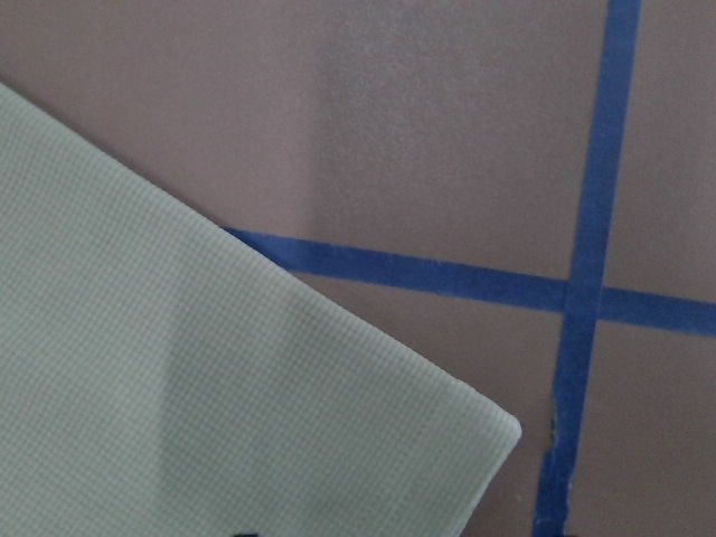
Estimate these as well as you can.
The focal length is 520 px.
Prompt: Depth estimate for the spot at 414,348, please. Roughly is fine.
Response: 6 inches.

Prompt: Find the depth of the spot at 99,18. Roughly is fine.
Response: 6 inches.

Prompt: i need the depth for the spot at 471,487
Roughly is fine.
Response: 6 inches.

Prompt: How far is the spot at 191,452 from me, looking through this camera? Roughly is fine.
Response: 6 inches.

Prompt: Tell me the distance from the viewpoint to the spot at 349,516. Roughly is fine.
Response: 6 inches.

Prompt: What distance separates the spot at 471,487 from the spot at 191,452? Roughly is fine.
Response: 3 inches.

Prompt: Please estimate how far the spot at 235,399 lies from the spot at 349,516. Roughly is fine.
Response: 2 inches.

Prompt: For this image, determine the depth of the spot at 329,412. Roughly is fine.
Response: 6 inches.

